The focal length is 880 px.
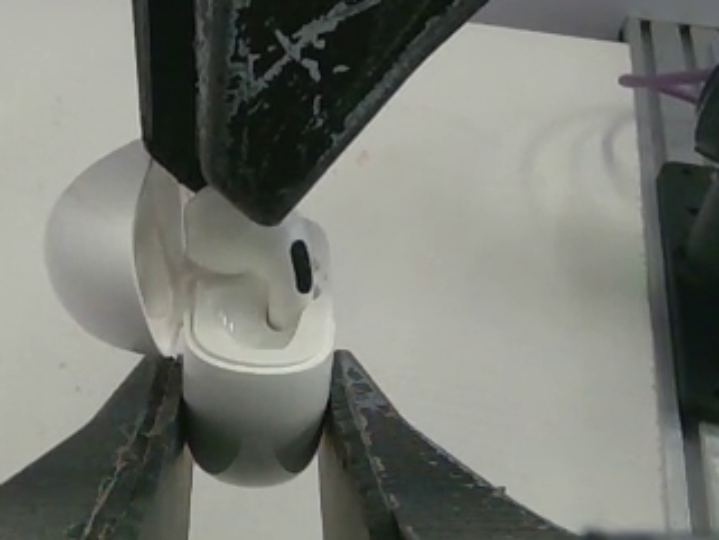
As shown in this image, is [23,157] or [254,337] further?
[23,157]

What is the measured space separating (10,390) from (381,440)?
0.331m

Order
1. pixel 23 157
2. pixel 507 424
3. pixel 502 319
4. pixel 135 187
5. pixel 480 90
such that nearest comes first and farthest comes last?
pixel 135 187 → pixel 507 424 → pixel 502 319 → pixel 23 157 → pixel 480 90

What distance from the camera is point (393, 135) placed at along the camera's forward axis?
1.863ft

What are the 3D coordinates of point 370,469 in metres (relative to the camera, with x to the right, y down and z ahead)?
(0.001, 0.021, 0.093)

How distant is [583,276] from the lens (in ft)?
1.585

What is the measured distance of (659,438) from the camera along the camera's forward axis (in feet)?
1.336

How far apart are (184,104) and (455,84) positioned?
526mm

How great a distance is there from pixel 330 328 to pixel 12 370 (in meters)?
0.322

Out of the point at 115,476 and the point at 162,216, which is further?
the point at 162,216

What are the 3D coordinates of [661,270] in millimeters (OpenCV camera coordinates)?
(160, 0, 492)

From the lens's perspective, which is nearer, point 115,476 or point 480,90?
point 115,476

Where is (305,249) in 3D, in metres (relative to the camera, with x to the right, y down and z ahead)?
(-0.008, -0.003, 0.124)

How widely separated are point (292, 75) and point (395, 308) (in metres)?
0.354

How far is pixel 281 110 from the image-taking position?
0.101m

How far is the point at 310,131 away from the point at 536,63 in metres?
0.579

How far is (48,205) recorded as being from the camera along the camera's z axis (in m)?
0.488

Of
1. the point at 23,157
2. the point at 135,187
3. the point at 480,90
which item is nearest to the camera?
the point at 135,187

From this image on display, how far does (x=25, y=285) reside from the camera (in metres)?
0.439

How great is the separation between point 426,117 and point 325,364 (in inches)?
19.16

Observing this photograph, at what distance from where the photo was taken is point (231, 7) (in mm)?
95

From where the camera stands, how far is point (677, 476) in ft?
1.294

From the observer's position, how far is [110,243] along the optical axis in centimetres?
11.1
